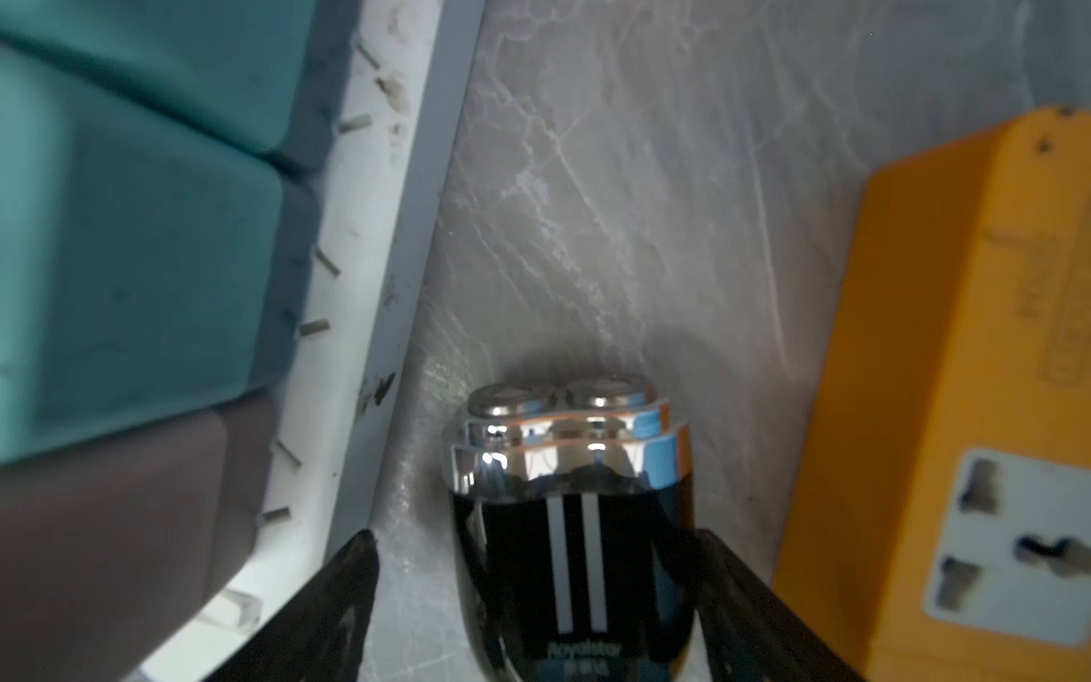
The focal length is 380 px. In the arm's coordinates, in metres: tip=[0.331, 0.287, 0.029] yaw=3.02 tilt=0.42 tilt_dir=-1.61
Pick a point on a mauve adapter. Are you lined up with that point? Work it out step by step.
Mauve adapter: at (118, 520)
Where the gripper would land: (535, 551)
Error right in the image ≈ -0.060 m
Error up in the image ≈ 0.027 m
Image right, in the arm's axes = (cos(yaw), sin(yaw)) = (cos(3.02), sin(3.02)) = (-0.993, 0.121)
Image up, in the arm's axes = (-sin(yaw), cos(yaw)) = (-0.121, -0.993)
Move = error right × image right + error up × image up = -0.060 × (-0.993, 0.121) + 0.027 × (-0.121, -0.993) = (0.056, -0.034) m
New position = tip + move = (0.331, 0.287) + (0.056, -0.034) = (0.387, 0.253) m
Distance to move = √(0.056² + (-0.034)²) = 0.066 m
Lined up (within 0.02 m)? 0.066 ≥ 0.02, so no
